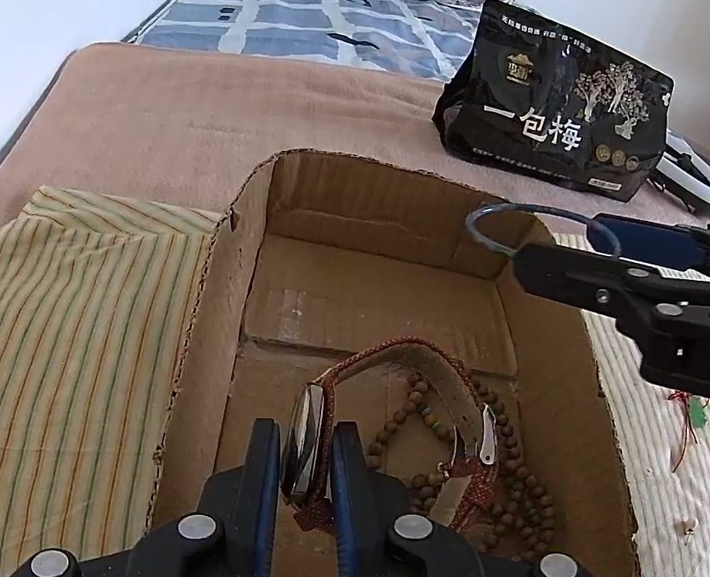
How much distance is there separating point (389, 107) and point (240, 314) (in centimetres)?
32.0

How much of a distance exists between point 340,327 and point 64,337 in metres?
0.146

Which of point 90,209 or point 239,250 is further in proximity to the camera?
point 90,209

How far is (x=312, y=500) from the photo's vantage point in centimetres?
10.9

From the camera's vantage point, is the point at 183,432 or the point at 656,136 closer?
the point at 183,432

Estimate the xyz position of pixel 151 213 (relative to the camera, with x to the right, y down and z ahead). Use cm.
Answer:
(-12.9, -5.0, 28.3)

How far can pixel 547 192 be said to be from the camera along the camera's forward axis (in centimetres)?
42.8

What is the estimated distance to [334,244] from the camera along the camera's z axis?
29.3cm

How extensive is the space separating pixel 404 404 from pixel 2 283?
23.6 centimetres

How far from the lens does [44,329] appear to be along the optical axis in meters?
0.211

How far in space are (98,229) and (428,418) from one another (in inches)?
8.76

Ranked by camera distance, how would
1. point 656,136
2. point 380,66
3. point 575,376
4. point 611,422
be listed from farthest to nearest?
point 380,66
point 656,136
point 575,376
point 611,422

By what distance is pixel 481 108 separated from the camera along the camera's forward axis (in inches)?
15.35

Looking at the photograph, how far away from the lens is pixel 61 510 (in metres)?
0.159

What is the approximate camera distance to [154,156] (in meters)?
0.332

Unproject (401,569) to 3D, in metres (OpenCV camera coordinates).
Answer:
(0.009, 0.048, 0.071)

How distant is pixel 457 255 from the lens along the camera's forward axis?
298mm
